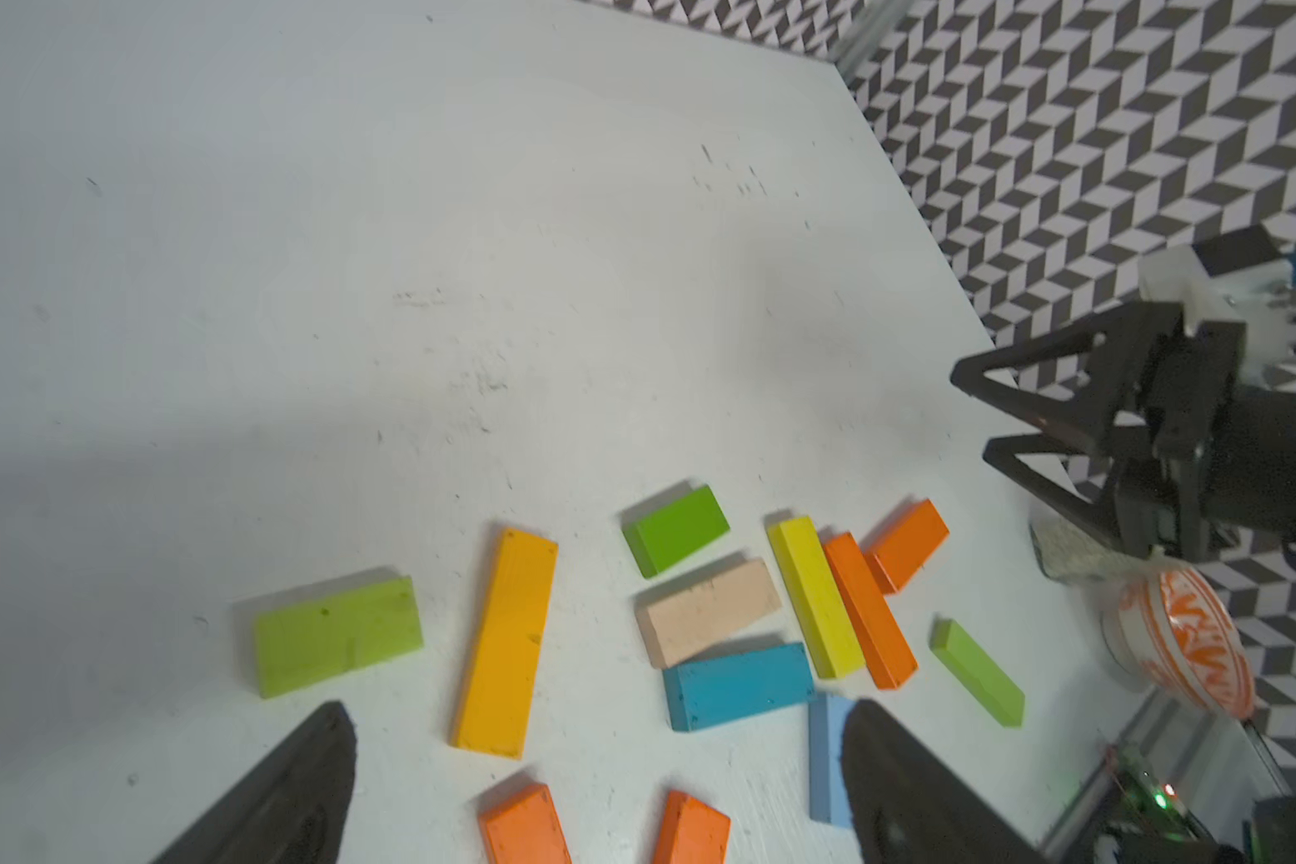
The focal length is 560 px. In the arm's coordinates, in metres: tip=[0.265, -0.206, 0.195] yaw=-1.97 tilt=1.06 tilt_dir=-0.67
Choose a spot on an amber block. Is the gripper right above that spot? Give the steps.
Amber block: at (506, 641)
Where the gripper would land: (389, 728)
Error right in the picture ≈ 0.046 m
Error up in the picture ≈ 0.032 m
Picture right, in the arm's axes = (cos(yaw), sin(yaw)) = (cos(-1.97), sin(-1.97)) = (-0.389, -0.921)
Picture up, in the arm's axes = (-sin(yaw), cos(yaw)) = (0.921, -0.389)
Move = error right · picture right + error up · picture up = 0.046 · (-0.389, -0.921) + 0.032 · (0.921, -0.389) = (0.012, -0.055) m
Goal = tip + move = (0.265, -0.206) + (0.012, -0.055) = (0.277, -0.261) m
Length of the move = √(0.012² + (-0.055)²) = 0.056 m
Lined up (within 0.02 m)? 0.056 ≥ 0.02, so no
